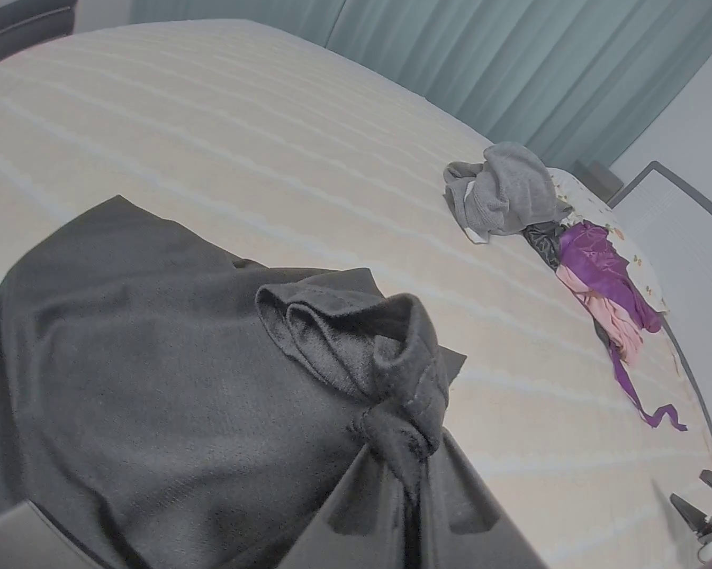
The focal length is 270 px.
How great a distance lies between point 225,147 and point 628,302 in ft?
2.156

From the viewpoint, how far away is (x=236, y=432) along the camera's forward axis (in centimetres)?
12.7

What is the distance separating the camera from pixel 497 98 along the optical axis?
1.121 metres

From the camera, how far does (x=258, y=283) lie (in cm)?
17.9

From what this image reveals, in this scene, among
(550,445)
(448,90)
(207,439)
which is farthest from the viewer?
(448,90)

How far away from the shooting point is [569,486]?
6.34 inches

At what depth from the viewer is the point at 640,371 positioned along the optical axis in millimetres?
326

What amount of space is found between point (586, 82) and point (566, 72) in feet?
0.423

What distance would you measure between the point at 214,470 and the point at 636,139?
78.41 inches

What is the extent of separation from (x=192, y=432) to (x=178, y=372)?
0.034 meters

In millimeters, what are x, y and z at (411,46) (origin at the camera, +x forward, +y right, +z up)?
(1078, 216, 1174)

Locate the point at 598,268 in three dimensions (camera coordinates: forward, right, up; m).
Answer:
(0.356, 0.411, 0.029)

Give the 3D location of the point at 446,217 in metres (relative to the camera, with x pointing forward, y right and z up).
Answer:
(0.362, 0.123, 0.094)

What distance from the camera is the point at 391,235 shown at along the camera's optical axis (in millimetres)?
288

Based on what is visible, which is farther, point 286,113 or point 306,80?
point 306,80

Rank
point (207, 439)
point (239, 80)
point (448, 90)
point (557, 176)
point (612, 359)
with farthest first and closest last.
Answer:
point (448, 90) > point (557, 176) > point (239, 80) > point (612, 359) > point (207, 439)

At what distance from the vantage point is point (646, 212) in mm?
742

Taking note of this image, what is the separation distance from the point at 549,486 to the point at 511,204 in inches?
14.24

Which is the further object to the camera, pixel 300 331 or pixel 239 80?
pixel 239 80

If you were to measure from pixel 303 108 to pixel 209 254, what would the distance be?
35.9 centimetres

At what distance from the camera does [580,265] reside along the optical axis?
378 mm

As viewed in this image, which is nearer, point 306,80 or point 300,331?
point 300,331

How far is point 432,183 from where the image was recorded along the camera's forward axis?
0.417 m
